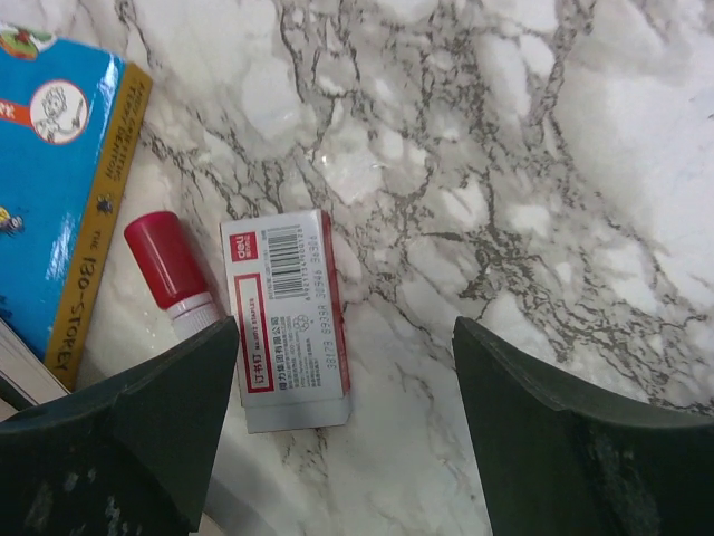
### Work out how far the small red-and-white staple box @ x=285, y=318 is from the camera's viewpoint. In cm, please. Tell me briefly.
Somewhere near 15.7 cm.

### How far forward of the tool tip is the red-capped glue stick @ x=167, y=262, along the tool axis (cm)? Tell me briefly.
Approx. 2.4 cm.

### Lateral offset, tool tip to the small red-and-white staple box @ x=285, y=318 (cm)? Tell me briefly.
Probably 2.1 cm to the left.

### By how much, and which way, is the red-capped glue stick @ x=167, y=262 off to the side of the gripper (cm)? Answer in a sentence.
I'd say 6.4 cm to the left.

